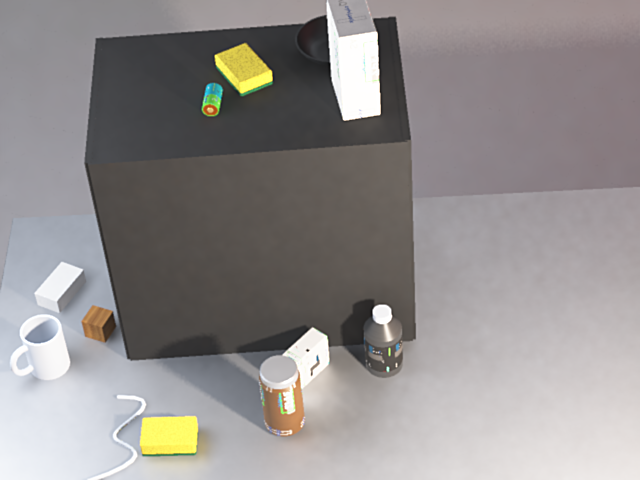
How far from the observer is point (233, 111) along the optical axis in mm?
2524

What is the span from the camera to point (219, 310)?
2.700 m

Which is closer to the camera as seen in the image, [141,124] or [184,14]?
[141,124]

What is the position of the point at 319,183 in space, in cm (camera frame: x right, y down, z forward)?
(-0.1, -8.8, 250.3)

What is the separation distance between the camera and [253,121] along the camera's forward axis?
2504mm

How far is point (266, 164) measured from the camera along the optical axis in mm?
2470

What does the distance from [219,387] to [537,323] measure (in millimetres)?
560

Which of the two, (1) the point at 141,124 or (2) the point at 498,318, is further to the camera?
(2) the point at 498,318

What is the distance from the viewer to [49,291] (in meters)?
2.864

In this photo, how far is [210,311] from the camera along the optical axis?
270.0cm

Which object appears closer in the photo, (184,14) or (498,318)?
(498,318)

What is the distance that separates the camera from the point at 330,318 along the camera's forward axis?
272.5 centimetres

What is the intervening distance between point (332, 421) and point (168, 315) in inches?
12.91

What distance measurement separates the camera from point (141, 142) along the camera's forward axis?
2485 mm

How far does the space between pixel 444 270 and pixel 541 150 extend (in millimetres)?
1177

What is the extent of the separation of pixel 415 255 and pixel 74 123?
4.986 ft

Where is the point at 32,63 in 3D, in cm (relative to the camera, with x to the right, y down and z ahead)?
(-77.7, -47.7, 435.0)
